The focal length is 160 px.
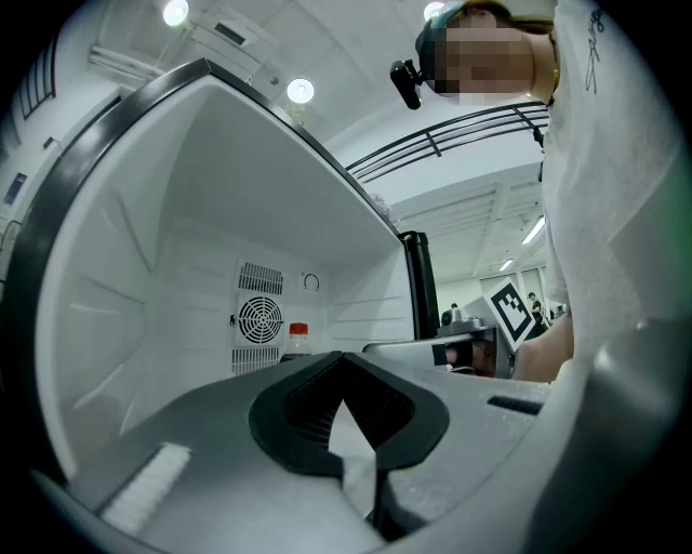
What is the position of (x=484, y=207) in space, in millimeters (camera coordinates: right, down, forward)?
(2149, -1046, 1957)

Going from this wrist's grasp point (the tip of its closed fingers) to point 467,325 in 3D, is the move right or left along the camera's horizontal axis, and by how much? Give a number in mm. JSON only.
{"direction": "right", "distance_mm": 127}

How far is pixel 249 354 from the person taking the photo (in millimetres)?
239

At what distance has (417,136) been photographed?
1788mm

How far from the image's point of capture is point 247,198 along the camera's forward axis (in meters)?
0.178

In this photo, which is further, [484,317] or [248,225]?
[248,225]

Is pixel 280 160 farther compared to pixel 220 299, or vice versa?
pixel 220 299

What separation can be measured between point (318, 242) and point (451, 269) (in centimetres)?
510.1

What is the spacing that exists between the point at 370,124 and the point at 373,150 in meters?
0.688

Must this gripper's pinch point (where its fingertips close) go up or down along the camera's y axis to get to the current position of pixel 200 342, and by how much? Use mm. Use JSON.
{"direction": "down", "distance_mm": 46}

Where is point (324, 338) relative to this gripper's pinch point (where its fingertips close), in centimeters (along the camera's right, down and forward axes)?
(-6.0, 10.4, 27.8)

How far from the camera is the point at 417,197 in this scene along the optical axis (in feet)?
6.374

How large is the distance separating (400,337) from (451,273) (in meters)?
5.278

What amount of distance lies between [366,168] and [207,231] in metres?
2.749

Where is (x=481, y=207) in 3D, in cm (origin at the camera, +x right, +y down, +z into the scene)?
(208.6, -103.9, 196.7)

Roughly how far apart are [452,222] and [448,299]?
10.740 feet

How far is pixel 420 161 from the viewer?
6.167 feet

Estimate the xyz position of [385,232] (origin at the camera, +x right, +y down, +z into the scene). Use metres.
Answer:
(0.070, -0.076, 0.279)

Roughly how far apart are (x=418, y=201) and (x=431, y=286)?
2.161 meters

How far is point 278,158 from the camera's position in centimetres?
13.3

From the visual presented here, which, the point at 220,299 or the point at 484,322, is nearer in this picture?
the point at 484,322

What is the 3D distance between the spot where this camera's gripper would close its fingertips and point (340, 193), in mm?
173

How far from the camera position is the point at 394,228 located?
301mm

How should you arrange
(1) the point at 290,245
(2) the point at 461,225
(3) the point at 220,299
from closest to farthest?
(3) the point at 220,299 < (1) the point at 290,245 < (2) the point at 461,225

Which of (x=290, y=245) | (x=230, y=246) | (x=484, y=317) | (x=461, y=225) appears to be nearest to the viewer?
(x=484, y=317)

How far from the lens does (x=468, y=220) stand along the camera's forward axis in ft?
7.575

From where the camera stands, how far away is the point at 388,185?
2125 mm
